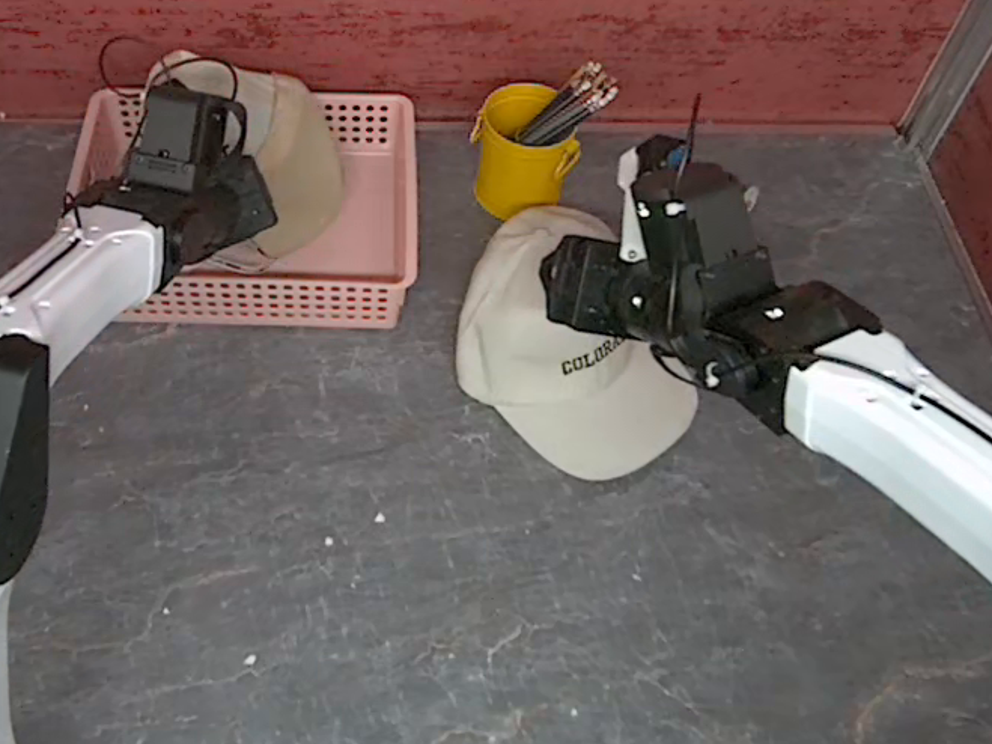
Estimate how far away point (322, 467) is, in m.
0.970
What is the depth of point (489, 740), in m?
0.826
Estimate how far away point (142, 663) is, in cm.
86.1
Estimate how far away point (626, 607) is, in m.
0.894
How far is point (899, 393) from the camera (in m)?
0.554
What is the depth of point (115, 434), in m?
0.993
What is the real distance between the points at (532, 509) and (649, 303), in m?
0.302
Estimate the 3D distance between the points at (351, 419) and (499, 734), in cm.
29.5
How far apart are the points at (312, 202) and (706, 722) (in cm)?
58.5
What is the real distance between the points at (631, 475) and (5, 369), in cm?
61.0
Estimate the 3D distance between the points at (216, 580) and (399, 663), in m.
0.165
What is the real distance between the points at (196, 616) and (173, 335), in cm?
27.9
